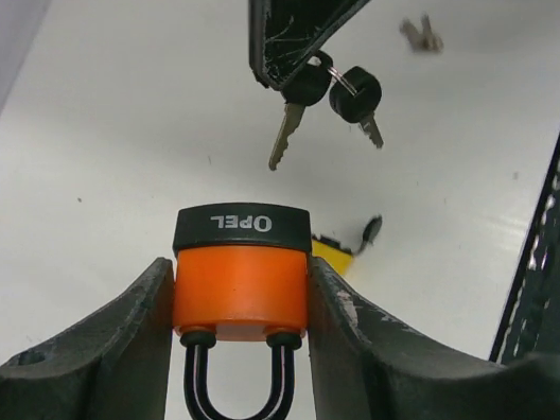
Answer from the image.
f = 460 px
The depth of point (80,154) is 574 mm.
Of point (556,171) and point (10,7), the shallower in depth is point (556,171).
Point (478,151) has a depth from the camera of 395 mm.
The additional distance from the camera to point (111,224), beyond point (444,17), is 89 mm.
